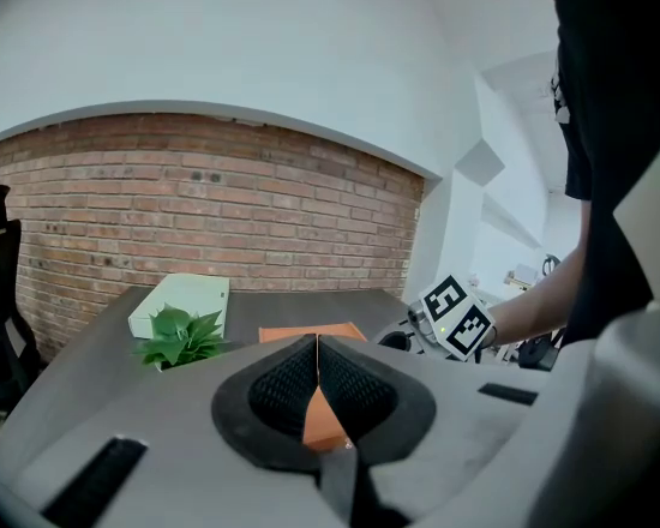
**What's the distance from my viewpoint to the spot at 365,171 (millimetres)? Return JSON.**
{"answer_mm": 810}

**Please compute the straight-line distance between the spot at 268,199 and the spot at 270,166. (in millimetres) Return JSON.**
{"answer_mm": 136}

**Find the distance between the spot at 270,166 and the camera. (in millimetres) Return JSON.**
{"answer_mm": 633}

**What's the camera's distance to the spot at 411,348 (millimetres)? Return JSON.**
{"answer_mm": 237}

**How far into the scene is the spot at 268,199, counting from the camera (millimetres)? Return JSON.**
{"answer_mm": 669}

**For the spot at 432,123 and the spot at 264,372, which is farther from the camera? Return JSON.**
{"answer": "spot at 432,123"}

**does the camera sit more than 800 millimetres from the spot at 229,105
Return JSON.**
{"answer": false}

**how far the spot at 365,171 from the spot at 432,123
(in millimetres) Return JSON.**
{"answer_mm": 473}

